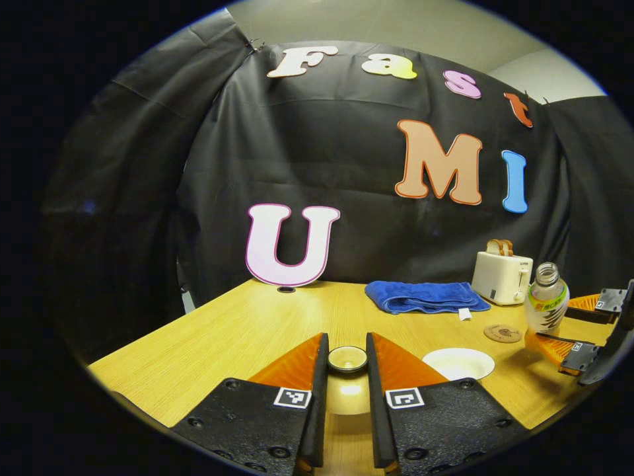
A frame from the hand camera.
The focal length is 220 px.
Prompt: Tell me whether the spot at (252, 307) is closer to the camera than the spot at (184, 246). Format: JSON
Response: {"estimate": true}

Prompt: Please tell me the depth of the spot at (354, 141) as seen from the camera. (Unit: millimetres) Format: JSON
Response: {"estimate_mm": 609}

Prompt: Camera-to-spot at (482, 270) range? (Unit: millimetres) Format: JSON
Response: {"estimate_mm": 522}

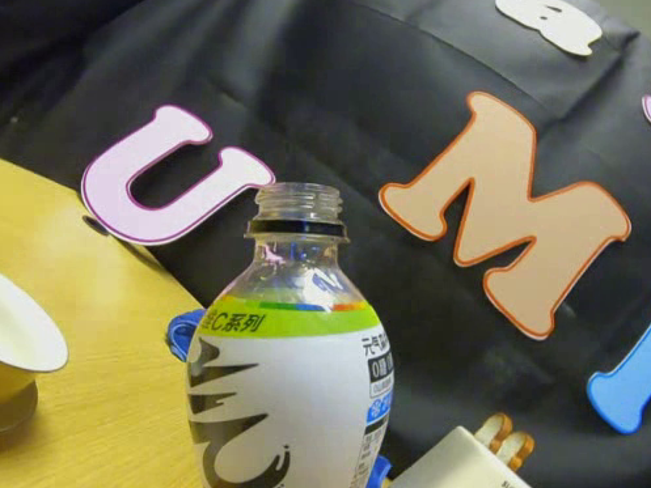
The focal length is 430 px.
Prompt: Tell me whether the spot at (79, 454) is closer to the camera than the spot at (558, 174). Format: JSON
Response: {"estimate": true}

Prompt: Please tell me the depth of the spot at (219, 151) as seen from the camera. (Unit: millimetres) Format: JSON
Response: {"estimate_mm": 722}

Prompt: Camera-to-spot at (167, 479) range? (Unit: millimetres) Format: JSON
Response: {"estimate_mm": 227}

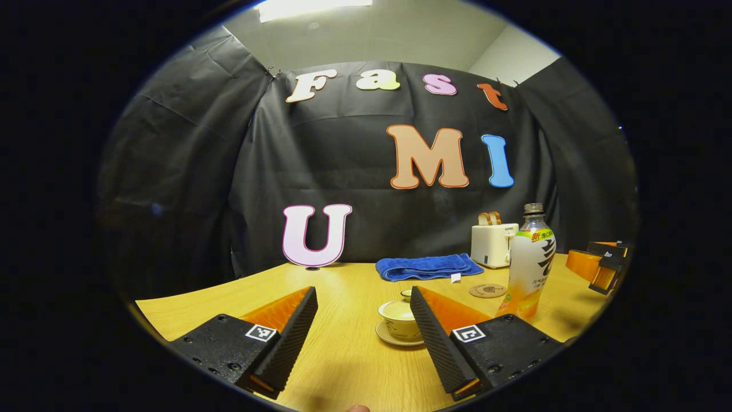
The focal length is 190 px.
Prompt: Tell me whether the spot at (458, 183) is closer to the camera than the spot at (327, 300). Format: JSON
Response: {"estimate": false}

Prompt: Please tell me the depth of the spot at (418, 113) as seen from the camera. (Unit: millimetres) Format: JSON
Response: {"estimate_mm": 712}

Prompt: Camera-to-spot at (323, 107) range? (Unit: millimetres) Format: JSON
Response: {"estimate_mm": 743}

